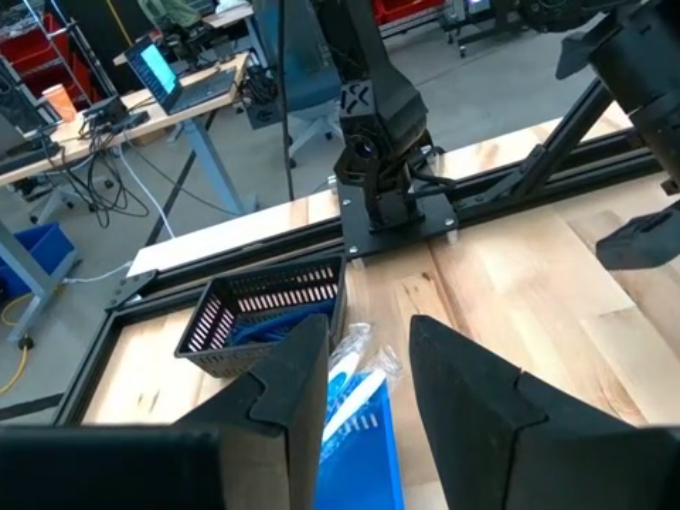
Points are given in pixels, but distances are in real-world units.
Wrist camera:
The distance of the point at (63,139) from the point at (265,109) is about 0.9 meters.
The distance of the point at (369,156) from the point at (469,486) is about 0.4 meters.
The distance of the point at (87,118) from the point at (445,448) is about 2.2 meters.
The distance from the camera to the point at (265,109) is 2.1 meters.
